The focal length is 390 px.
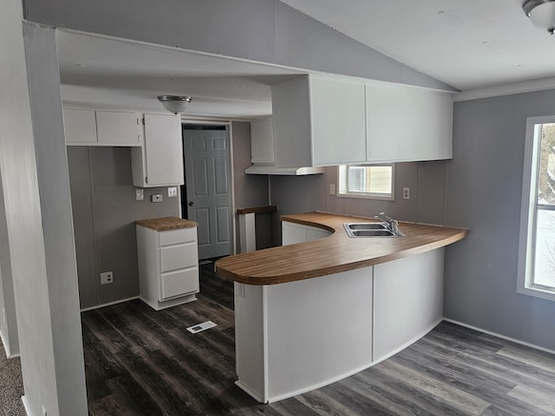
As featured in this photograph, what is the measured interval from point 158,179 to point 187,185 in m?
1.48

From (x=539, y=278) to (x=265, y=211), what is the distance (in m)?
3.47

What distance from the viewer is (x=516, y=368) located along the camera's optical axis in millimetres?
2924

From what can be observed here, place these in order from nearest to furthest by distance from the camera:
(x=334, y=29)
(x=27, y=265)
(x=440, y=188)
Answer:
(x=27, y=265), (x=334, y=29), (x=440, y=188)

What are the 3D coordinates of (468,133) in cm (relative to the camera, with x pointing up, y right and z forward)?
(67, 172, 350)

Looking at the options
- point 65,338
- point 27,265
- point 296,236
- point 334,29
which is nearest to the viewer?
point 65,338

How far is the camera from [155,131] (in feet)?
14.1

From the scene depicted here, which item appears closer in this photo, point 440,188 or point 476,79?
point 476,79

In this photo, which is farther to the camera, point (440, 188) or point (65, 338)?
point (440, 188)

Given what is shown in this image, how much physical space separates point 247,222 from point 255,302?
3.08 meters

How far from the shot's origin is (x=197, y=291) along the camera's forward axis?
444 cm

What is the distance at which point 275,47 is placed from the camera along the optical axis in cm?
209

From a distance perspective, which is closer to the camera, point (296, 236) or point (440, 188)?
point (440, 188)

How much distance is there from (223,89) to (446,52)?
155 centimetres

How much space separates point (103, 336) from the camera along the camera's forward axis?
11.8 feet

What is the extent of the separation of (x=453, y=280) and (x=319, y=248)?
1606mm

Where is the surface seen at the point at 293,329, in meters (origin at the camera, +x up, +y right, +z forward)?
(-0.80, 0.11, 2.59)

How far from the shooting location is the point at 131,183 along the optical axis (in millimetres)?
4418

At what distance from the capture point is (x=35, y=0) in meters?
1.41

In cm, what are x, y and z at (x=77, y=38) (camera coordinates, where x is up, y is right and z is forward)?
(69, -82, 160)

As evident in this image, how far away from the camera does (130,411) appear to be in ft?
8.20

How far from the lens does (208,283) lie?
5.08 metres

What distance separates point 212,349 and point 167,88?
2115 mm
